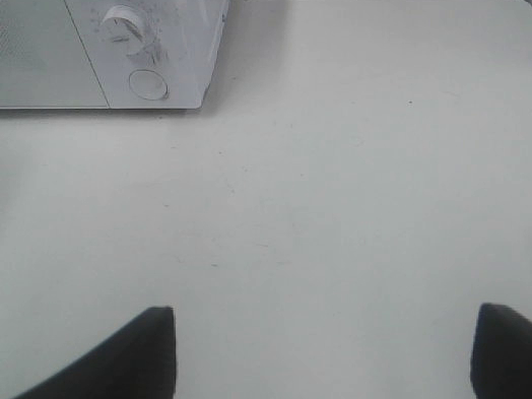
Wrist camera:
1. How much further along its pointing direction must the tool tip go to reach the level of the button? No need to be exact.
405 mm
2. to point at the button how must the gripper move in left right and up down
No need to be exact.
160 mm to the left, 13 mm up
